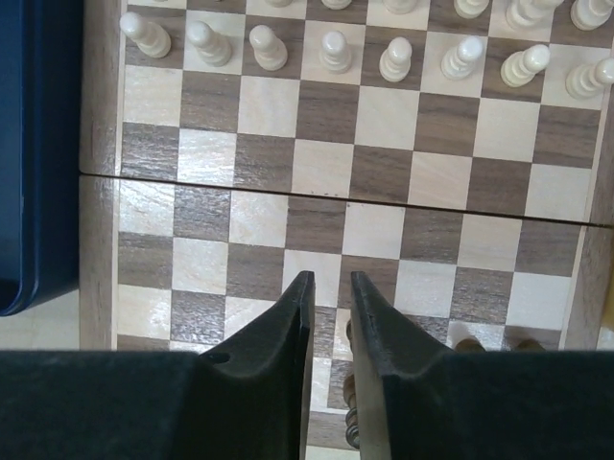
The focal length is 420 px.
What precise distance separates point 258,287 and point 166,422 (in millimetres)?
199

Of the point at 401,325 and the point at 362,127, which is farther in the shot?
the point at 362,127

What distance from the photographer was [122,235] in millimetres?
234

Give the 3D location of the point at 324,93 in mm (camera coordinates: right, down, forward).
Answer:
(9, -70, 213)

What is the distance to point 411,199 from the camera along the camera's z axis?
214 millimetres

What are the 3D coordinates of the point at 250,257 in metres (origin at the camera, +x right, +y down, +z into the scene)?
(-0.030, 0.015, 0.228)

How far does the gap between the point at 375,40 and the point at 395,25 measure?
0.012 metres

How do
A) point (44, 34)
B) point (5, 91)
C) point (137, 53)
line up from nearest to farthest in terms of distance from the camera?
point (44, 34), point (137, 53), point (5, 91)

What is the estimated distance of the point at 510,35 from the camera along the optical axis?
200 millimetres

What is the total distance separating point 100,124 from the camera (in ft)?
0.748

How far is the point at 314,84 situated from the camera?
8.41 inches

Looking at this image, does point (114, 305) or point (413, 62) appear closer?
point (413, 62)

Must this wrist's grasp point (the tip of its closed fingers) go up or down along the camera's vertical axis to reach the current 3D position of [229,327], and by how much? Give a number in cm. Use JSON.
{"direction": "down", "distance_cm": 3.7}

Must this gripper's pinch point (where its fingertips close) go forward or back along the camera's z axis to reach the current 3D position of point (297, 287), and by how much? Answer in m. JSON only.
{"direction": "back", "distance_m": 0.027}

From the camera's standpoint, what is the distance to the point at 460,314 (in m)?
0.219

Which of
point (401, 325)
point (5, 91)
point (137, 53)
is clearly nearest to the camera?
point (401, 325)

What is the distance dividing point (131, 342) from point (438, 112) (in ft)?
0.688

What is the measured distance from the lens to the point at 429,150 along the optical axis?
211 millimetres

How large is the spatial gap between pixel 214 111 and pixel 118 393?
204 millimetres

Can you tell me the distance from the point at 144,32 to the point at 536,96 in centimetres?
19.3

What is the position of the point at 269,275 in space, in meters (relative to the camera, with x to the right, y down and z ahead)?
(-0.020, 0.025, 0.228)

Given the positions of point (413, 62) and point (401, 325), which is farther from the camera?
point (413, 62)

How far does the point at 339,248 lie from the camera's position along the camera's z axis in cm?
22.2

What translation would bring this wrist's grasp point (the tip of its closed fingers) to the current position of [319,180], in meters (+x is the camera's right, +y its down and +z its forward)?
(-0.002, -0.043, 0.069)

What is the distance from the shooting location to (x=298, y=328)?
3.68 inches

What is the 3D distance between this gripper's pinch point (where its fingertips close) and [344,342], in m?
0.092

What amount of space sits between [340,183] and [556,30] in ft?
0.431
